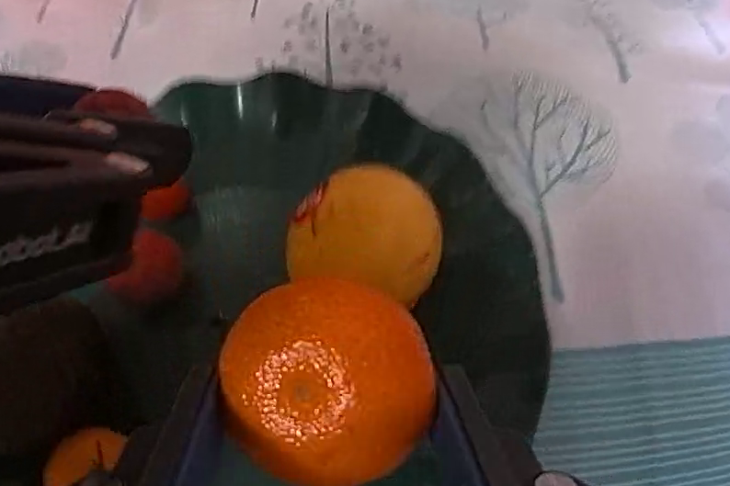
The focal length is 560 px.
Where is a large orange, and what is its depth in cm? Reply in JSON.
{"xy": [329, 382], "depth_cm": 9.9}
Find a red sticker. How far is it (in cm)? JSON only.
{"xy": [309, 199], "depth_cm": 19.3}
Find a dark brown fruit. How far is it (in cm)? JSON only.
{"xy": [26, 373], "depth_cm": 16.5}
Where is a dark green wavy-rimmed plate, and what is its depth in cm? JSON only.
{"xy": [508, 244], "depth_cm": 19.9}
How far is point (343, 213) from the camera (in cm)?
18.4
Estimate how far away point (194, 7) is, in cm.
33.7
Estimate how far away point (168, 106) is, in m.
0.258
